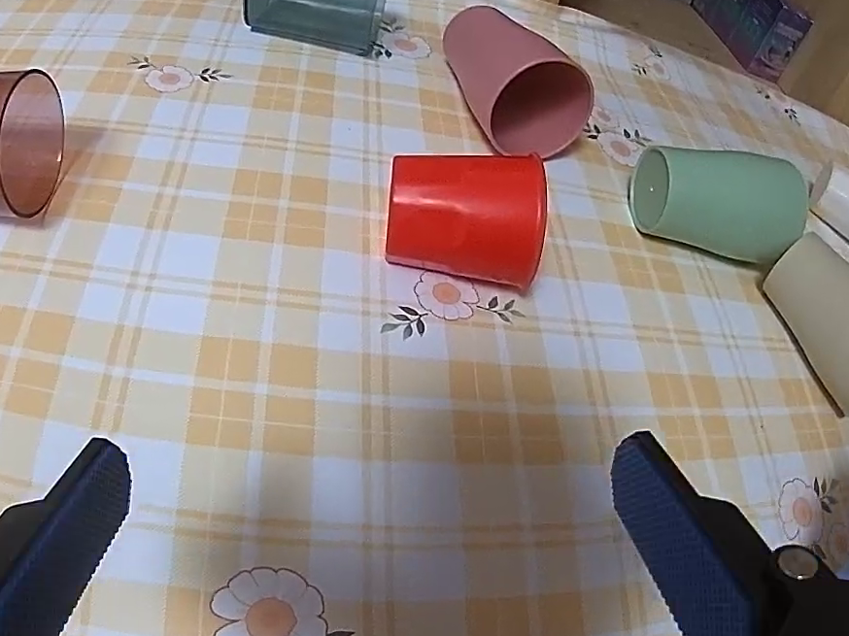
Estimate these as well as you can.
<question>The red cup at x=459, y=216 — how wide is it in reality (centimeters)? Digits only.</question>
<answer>6.8</answer>
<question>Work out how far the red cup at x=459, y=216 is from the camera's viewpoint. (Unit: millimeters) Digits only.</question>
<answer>252</answer>
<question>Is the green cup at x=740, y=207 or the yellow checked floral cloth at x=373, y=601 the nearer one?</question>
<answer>yellow checked floral cloth</answer>
